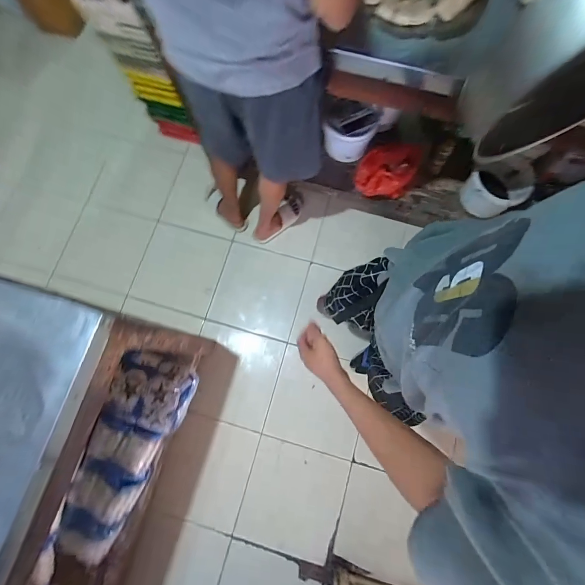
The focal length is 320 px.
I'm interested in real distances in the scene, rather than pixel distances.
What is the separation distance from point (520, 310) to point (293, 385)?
1.303 metres

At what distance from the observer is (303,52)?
2.132 feet

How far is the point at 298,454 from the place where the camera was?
1398 millimetres

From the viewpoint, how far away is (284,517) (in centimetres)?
135.6

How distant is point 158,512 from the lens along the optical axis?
129.6cm

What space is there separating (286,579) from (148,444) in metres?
1.060

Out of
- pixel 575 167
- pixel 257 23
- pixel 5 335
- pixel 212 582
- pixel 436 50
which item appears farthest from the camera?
pixel 212 582

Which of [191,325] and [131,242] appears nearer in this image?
[191,325]

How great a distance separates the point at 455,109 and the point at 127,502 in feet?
5.163

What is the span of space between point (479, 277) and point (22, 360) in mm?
814

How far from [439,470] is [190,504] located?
1316mm

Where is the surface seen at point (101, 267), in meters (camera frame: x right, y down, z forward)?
(-0.946, -0.122, 1.608)

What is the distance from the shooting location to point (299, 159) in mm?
1040

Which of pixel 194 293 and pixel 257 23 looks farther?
pixel 194 293

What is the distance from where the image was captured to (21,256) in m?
2.085

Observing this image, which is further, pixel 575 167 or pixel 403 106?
pixel 575 167

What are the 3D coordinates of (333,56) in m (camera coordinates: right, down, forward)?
(0.102, -0.582, 0.781)

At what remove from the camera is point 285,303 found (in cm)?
153.8

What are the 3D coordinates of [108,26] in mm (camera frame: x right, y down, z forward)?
(-636, -922, 1112)

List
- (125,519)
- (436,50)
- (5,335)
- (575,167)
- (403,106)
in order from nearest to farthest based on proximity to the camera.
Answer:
(5,335) → (436,50) → (403,106) → (125,519) → (575,167)

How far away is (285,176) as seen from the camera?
1.102 metres

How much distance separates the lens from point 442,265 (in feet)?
1.193

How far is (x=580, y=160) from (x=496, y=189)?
35.0 cm
